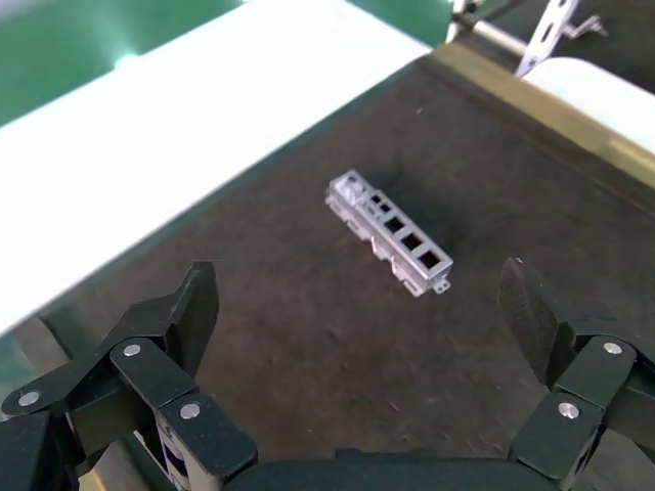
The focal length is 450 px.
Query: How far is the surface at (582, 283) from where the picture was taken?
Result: Estimated at 359 millimetres.
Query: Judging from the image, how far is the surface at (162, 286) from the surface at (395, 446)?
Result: It comes to 210 millimetres.
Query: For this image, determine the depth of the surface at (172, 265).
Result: Its depth is about 357 millimetres.
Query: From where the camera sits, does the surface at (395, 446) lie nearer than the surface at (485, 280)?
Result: yes
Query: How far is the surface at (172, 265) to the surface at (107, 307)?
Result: I'd say 56 millimetres.
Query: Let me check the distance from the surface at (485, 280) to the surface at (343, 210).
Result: About 130 millimetres.
